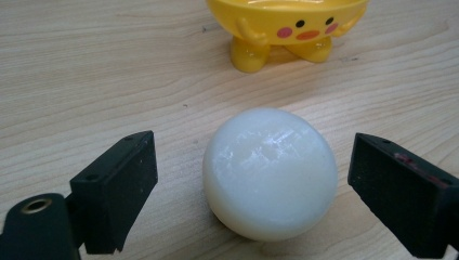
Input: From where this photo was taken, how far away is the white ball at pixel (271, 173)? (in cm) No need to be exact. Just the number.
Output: 10
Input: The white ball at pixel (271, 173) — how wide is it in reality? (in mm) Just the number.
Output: 64
